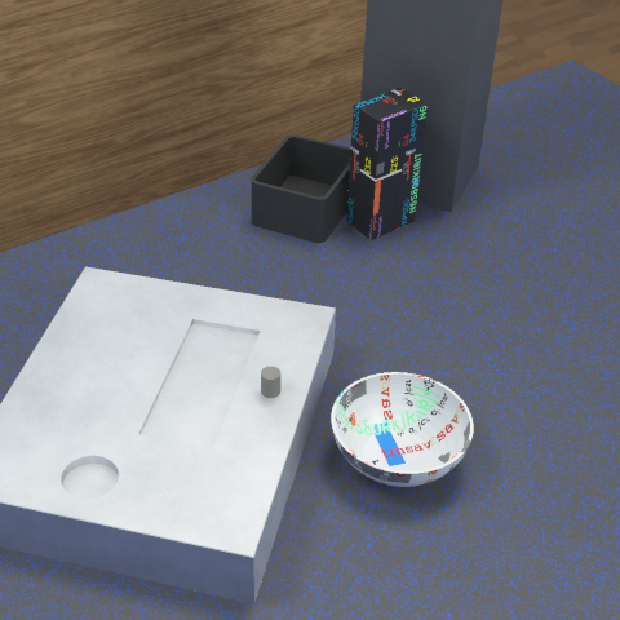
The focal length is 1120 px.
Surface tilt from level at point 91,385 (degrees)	0
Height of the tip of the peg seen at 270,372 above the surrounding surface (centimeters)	1.5
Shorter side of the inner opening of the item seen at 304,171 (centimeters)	5.8
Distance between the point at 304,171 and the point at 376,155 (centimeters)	11.7
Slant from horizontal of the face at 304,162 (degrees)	90
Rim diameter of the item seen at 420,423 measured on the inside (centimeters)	8.1
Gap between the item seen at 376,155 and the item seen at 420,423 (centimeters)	18.3
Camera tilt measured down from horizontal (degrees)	40
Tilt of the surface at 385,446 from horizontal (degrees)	0
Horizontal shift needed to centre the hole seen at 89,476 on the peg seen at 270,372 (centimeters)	12.4
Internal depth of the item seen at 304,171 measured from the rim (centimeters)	3.7
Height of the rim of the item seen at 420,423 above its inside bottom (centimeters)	3.1
